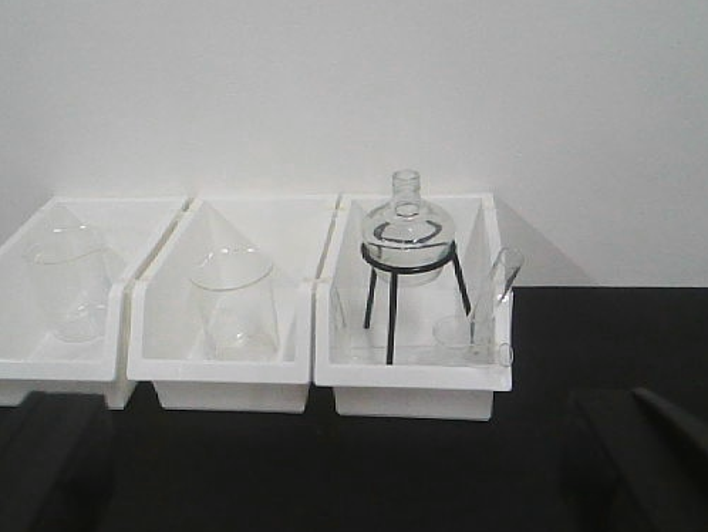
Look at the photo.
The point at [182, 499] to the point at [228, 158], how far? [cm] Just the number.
34.4

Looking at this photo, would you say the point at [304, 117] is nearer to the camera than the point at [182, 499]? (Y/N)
N

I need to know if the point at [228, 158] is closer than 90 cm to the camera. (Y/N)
Y

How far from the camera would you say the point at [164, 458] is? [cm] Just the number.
57.0

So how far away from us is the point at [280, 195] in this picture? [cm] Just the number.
73.8

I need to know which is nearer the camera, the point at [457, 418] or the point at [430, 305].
point at [457, 418]

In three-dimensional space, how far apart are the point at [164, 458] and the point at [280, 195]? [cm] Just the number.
29.5

